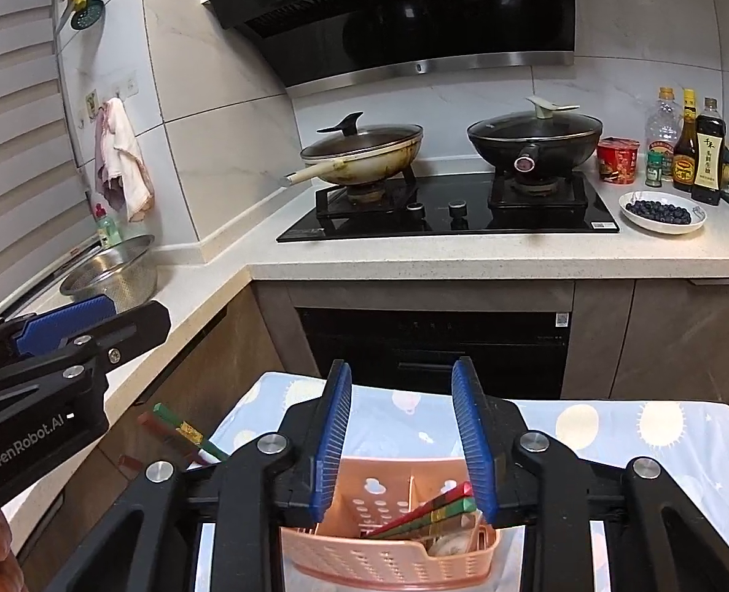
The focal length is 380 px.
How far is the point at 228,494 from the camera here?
0.066 meters

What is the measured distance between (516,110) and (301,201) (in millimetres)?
714

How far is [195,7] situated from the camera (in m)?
0.701

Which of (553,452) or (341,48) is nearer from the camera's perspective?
(553,452)

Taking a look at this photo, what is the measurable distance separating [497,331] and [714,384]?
57.5 cm

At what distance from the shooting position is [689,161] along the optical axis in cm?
65.5

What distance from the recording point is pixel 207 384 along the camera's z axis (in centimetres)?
72.7

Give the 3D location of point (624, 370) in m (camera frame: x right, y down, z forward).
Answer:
(0.541, 0.164, 0.656)

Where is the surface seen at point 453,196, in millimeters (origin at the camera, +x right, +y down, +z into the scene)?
(221, -250, 914)

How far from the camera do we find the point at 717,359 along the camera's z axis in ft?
1.812

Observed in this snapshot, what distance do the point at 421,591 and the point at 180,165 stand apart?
2.949 ft

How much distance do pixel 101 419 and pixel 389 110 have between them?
1.191 meters

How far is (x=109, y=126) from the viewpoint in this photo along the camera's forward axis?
71.9 centimetres

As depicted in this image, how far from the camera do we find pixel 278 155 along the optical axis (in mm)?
1138

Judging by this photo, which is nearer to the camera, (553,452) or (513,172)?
(553,452)

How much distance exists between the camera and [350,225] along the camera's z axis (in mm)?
872

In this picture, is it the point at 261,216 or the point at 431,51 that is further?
the point at 261,216

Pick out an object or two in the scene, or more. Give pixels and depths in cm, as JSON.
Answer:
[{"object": "basket", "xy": [392, 559], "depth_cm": 21.4}]
